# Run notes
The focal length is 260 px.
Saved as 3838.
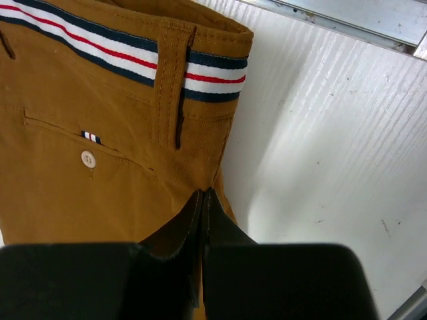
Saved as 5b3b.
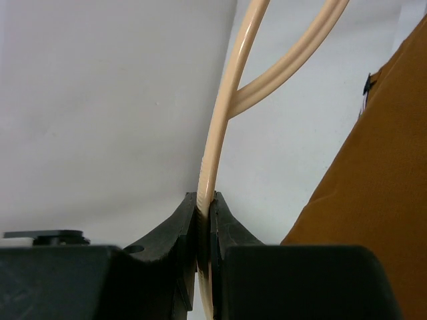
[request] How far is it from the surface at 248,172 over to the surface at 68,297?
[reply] 0.610m
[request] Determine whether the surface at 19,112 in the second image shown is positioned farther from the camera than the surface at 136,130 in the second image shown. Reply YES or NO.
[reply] NO
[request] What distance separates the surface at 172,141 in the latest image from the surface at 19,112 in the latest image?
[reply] 0.407m
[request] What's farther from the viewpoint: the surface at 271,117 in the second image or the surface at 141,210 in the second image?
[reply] The surface at 141,210 in the second image
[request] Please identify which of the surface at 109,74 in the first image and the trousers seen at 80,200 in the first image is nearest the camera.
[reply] The surface at 109,74 in the first image
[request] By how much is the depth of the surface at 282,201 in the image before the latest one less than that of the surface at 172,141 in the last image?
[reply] 0.649m
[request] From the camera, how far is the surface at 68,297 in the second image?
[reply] 0.030m
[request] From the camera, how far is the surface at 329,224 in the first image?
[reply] 0.191m
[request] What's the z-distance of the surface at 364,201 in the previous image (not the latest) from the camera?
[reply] 0.177m
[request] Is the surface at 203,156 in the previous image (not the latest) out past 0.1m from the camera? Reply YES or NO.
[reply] YES
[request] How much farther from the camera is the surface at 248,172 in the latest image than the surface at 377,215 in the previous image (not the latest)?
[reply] 0.455m
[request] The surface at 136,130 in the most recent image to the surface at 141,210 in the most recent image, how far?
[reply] 0.268m
